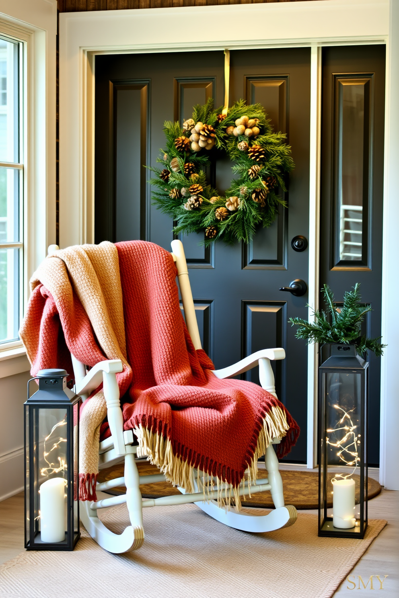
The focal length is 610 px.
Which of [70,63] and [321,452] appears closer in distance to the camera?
[321,452]

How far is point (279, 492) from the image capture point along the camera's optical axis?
199 cm

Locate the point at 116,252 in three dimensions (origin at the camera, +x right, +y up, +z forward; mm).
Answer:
(-319, 178, 2330)

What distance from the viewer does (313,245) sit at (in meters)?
2.79

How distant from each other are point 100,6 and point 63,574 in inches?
95.6

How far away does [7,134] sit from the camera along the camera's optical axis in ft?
8.56

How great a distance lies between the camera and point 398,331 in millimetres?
2549

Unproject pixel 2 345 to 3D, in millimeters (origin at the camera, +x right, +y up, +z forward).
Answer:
(-829, -197, 2555)

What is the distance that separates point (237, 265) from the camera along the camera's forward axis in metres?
2.88

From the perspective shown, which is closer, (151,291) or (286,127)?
(151,291)

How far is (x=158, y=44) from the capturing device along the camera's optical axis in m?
2.76

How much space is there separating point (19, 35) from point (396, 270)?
6.23 ft

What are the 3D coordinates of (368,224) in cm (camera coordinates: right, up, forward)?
(77, 34, 278)

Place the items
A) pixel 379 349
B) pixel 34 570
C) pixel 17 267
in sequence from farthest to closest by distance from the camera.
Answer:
1. pixel 17 267
2. pixel 379 349
3. pixel 34 570

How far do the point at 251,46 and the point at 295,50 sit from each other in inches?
8.0

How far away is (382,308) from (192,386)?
1.06m

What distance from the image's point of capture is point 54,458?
196 cm

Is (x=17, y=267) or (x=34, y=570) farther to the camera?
(x=17, y=267)

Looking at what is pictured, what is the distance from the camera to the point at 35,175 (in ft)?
8.98

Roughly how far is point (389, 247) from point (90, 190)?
142 centimetres

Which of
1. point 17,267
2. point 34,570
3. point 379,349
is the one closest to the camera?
point 34,570

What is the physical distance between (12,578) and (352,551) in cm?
107

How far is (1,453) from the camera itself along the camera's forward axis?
8.13ft
